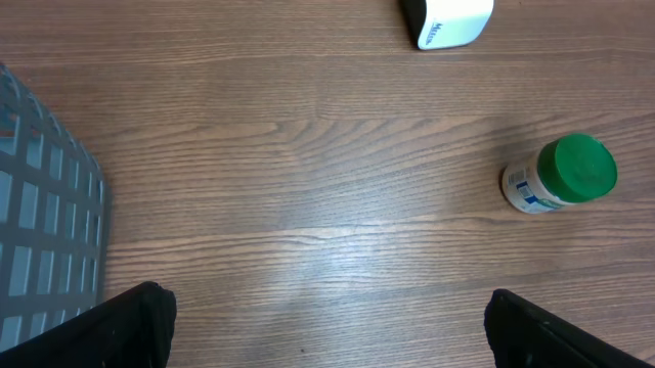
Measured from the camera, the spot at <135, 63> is 37.4cm away.
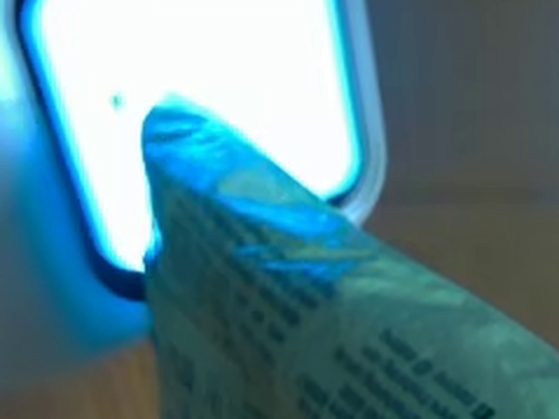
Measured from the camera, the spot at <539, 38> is 23.4cm away.
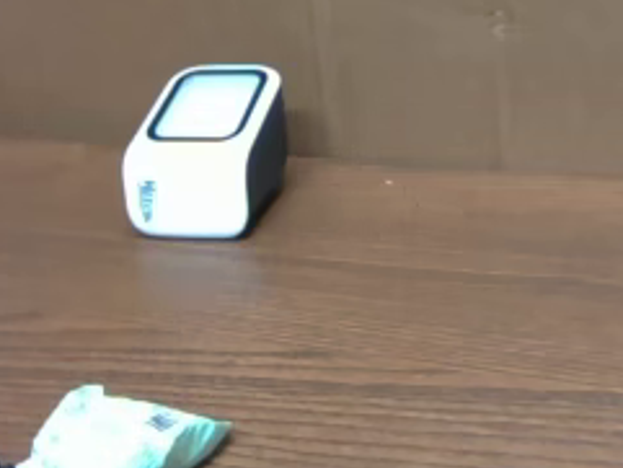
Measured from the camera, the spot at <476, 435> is 38.1cm away.
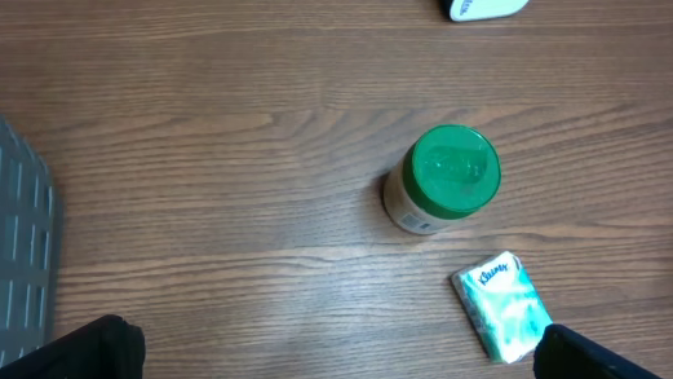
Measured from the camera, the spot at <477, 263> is 36.1cm away.
